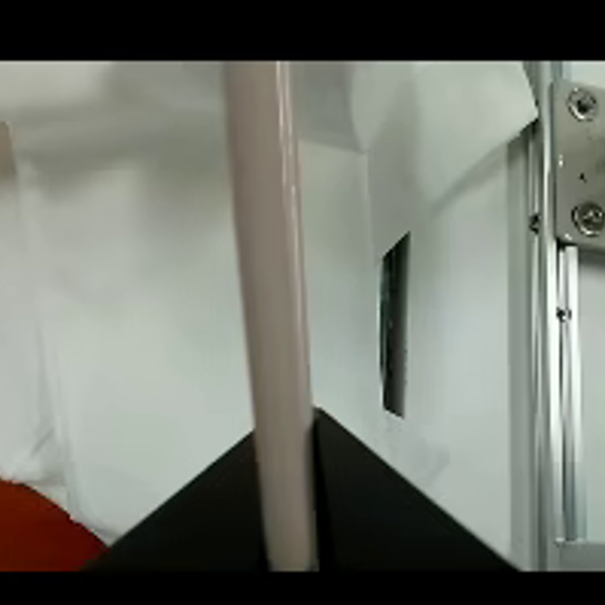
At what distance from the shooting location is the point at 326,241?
36.4 cm

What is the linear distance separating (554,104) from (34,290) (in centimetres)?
29.1

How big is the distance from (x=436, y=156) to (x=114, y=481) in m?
0.23

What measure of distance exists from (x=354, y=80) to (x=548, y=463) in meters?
0.22

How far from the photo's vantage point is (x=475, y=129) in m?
0.39

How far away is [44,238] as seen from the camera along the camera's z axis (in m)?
0.32

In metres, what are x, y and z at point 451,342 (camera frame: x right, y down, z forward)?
(0.076, 0.020, 0.375)

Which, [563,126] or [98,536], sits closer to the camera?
[98,536]

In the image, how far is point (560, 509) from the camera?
366 mm

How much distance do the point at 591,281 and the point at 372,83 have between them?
0.16 m

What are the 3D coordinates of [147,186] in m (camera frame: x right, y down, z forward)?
(-0.073, -0.054, 0.343)

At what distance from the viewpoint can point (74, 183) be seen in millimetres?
333

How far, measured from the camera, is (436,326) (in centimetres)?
37.4

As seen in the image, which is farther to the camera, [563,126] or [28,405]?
[563,126]

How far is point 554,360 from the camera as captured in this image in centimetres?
38.2

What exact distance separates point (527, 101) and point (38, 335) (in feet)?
0.91

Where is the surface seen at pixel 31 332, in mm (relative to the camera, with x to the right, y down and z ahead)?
(-116, 13, 311)

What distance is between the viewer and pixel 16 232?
0.32 metres

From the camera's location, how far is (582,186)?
40.0 centimetres

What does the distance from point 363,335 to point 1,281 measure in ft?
0.55

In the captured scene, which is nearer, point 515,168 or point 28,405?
point 28,405
